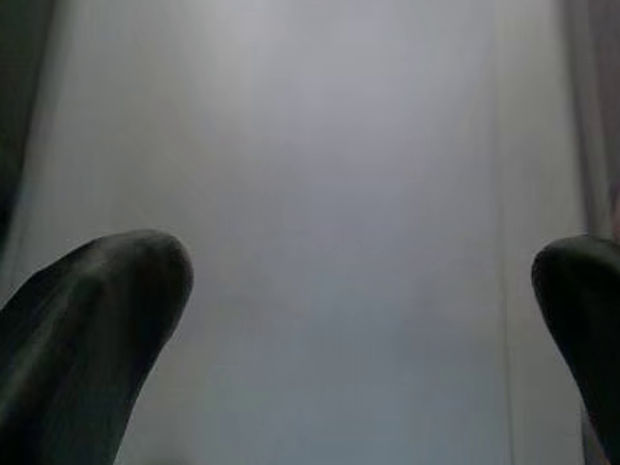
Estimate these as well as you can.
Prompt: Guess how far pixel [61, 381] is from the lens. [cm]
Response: 6.4 cm

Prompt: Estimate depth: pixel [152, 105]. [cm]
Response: 79.1 cm

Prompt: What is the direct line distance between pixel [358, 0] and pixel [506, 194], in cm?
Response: 36.2 cm

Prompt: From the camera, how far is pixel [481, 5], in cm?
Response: 88.9 cm

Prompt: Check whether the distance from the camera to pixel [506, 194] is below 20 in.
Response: no

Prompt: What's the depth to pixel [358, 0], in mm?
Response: 865 mm

